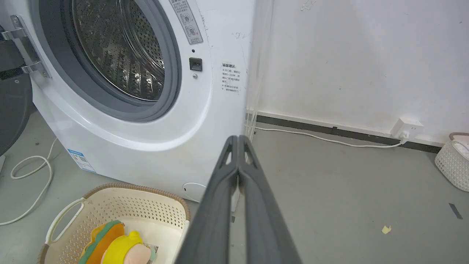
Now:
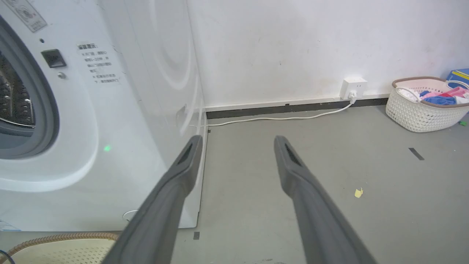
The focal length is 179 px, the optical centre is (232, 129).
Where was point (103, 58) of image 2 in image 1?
[235, 75]
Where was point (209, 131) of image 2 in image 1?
[254, 133]
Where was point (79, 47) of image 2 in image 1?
[223, 64]
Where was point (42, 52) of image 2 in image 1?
[190, 58]
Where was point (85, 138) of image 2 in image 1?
[187, 120]
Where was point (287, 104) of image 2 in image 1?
[335, 127]
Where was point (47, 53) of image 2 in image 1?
[193, 59]
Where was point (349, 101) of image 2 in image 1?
[399, 140]
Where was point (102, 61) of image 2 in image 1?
[234, 77]
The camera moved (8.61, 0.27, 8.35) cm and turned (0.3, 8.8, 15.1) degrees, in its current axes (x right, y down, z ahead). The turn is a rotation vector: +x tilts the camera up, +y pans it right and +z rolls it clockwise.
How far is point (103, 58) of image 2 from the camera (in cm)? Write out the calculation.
In image 1: (235, 75)
Lens distortion: small
Corrected for the turn = (235, 75) rotated by (-0.3, -8.8, -15.1) degrees = (193, 80)
Shift in x = 193 - 103 = 90 px
Pixels from centre = 193 - 232 = -39 px
Depth = (focal length * move right - pixels from centre * move ahead) / shift = (179 * 8.61 - (-39) * 8.35) / 90 = (1541.19 - (-325.65)) / 90 = 1866.84 / 90 = 20.7 cm
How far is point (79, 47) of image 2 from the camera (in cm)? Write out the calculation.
In image 1: (223, 64)
Lens distortion: too large to triangulate
Depth: about 19.1 cm
